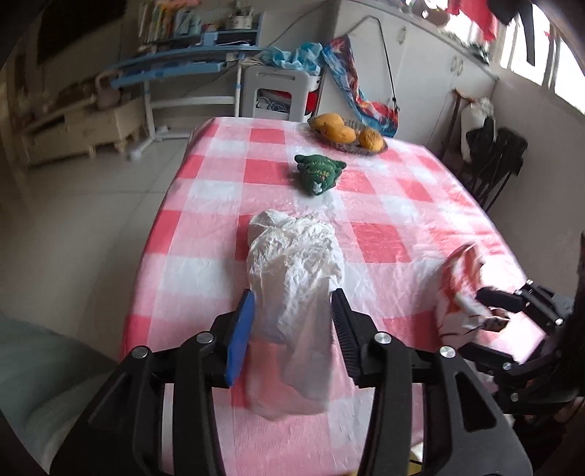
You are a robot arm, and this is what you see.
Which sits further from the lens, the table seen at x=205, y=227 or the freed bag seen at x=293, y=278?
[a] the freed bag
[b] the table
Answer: b
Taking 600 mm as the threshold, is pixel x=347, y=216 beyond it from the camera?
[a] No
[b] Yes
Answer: a
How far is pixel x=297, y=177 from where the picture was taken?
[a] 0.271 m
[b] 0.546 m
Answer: a
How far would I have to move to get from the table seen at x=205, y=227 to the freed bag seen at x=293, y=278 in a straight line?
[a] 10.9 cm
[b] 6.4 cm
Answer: a
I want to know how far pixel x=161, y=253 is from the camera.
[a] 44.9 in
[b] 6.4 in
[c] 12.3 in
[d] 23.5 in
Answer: b
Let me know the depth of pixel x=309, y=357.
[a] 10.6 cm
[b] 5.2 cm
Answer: a
